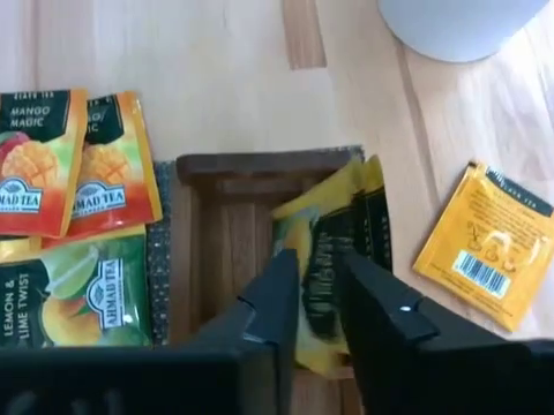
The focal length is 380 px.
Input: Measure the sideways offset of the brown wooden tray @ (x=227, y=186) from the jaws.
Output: left 1.7 inches
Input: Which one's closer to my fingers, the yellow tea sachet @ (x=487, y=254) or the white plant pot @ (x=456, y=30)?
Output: the yellow tea sachet
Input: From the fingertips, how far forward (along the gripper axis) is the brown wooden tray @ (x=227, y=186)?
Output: 3.6 inches
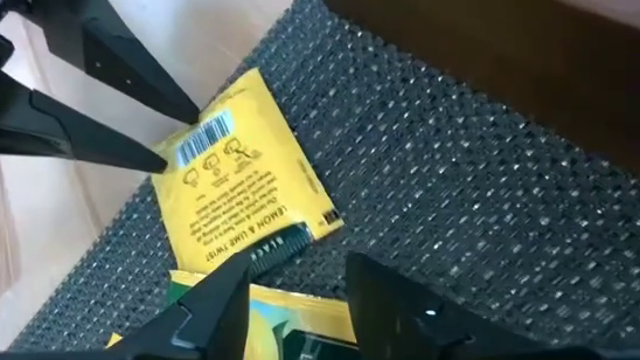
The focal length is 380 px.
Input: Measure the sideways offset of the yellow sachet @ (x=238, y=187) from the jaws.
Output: left 0.9 inches
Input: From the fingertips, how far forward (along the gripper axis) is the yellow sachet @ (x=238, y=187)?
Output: 1.7 inches
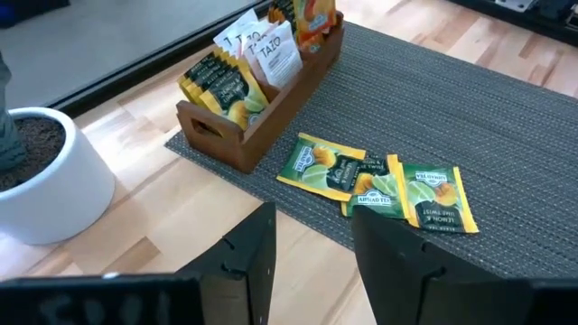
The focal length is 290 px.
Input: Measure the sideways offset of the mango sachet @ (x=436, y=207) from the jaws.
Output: right 5.1 inches
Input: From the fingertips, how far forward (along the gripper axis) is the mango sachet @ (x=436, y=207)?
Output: 6.2 inches
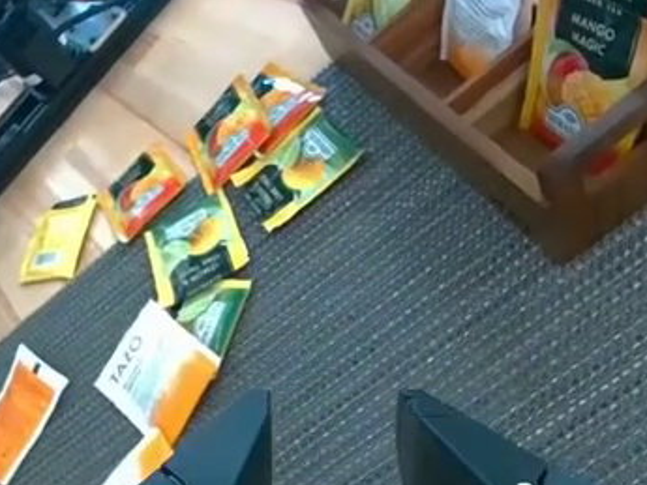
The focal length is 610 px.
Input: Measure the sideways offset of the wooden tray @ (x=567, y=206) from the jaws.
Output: right 4.1 inches
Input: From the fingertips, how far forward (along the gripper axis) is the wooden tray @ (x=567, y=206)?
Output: 6.1 inches
